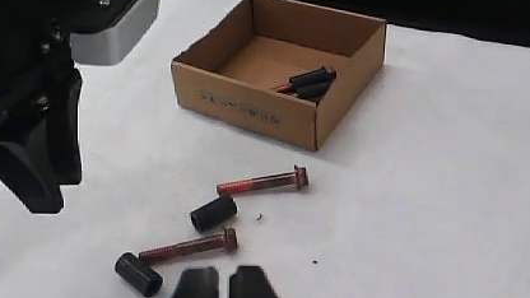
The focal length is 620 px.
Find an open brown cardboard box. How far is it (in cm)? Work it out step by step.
Position in the image: (245, 106)
Edges: (201, 38), (363, 91)
Span in pixels = √((363 - 201)² + (91 - 38)²) = 170 px
True span ≈ 16.3 cm
Distance from the camera = focal length × true span / span in pixels = 620 × 16.3 / 170 = 59.4 cm
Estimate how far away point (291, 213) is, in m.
0.486
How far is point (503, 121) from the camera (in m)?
0.540
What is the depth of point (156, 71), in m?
0.652
